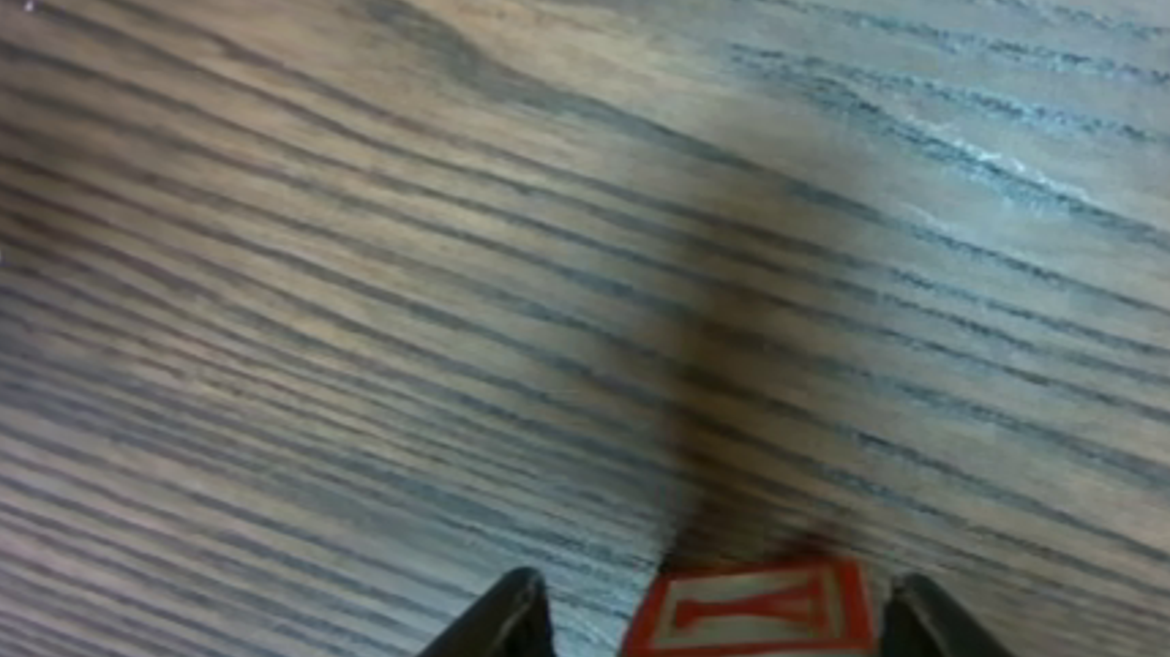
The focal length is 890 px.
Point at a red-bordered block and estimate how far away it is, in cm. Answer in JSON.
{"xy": [759, 609], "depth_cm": 10.6}
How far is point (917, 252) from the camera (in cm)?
12.4
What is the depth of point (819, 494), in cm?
12.6
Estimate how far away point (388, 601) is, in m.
0.131
